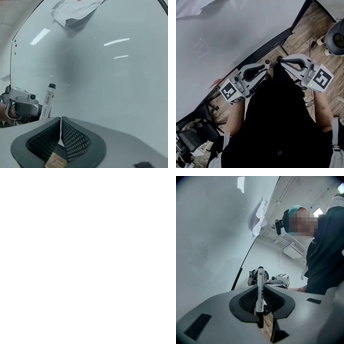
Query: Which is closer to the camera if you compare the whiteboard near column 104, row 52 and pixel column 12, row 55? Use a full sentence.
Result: In the comparison between the whiteboard near column 104, row 52 and pixel column 12, row 55, the closer to the camera is the whiteboard near column 104, row 52.
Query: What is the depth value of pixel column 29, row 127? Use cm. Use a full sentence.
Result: The estimated depth of pixel column 29, row 127 from the camera is 5.9 centimetres.
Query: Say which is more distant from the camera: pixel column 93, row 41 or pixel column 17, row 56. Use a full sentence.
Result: Comparing pixel column 93, row 41 with pixel column 17, row 56, the object at greater depth is pixel column 17, row 56.
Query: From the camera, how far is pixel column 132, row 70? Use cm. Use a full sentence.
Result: Seen from the camera, pixel column 132, row 70 lies at a depth of 18.5 centimetres.
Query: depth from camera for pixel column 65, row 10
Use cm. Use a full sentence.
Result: The estimated depth of pixel column 65, row 10 from the camera is 24.7 centimetres.
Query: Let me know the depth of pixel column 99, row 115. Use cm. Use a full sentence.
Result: The distance between the lens and pixel column 99, row 115 is 22.8 centimetres.
